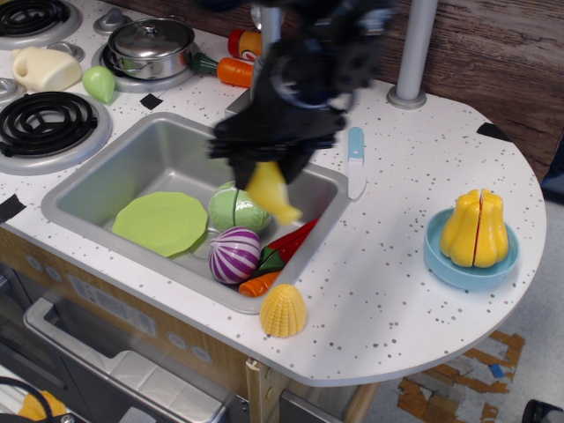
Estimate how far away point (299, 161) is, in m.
0.401
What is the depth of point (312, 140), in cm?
39.3
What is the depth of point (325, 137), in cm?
40.4
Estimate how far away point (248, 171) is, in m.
0.390
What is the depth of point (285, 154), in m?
0.423
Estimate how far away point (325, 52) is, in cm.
30.5
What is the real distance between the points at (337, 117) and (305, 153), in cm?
3.5
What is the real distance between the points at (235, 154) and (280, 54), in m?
0.078
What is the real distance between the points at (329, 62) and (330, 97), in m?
0.037
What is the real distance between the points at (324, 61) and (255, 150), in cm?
9.8
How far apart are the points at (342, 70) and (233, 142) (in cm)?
10.7
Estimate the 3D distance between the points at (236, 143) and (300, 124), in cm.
4.8
